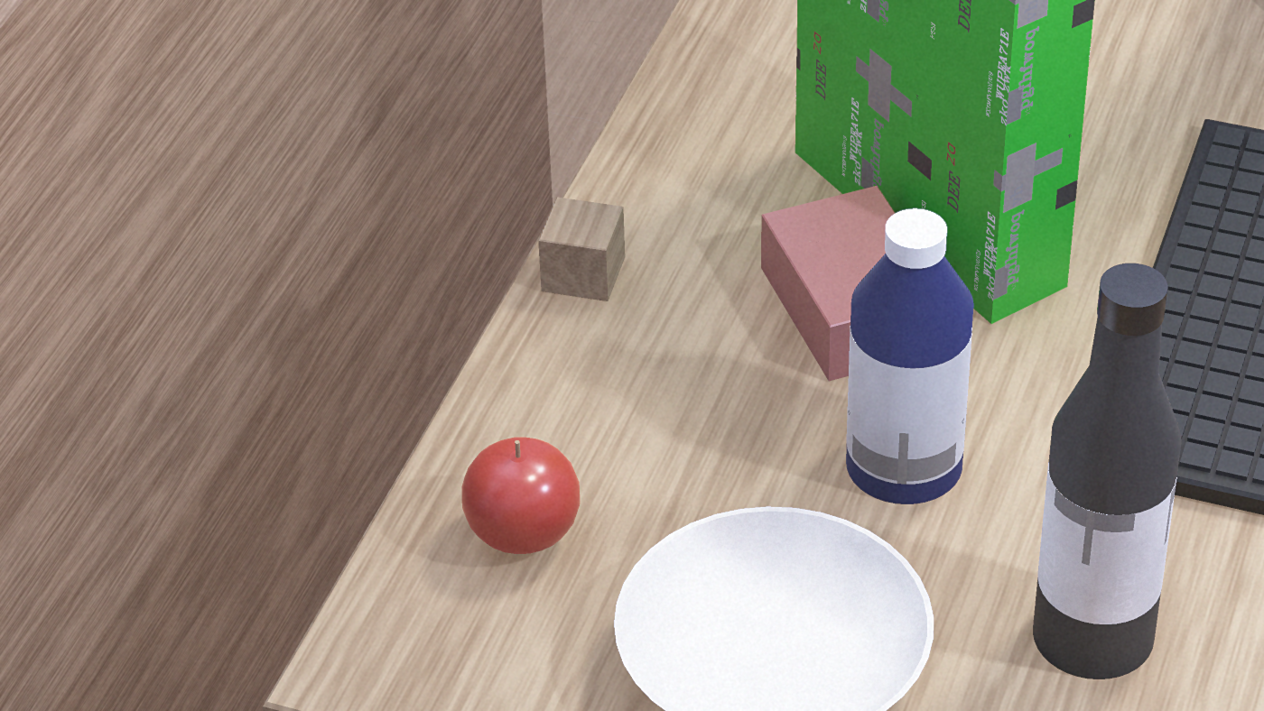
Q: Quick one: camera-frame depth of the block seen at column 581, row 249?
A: The block seen at column 581, row 249 sits about 5.6 ft away.
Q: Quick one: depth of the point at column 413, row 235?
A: The point at column 413, row 235 sits about 6.9 ft away.
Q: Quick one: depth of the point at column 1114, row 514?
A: The point at column 1114, row 514 sits about 4.7 ft away.
